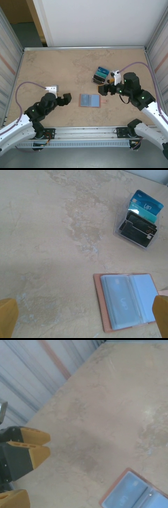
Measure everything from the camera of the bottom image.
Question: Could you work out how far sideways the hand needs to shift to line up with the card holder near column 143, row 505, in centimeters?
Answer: Right by 6.3 centimeters.

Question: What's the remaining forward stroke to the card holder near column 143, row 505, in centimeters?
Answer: About 15.6 centimeters.

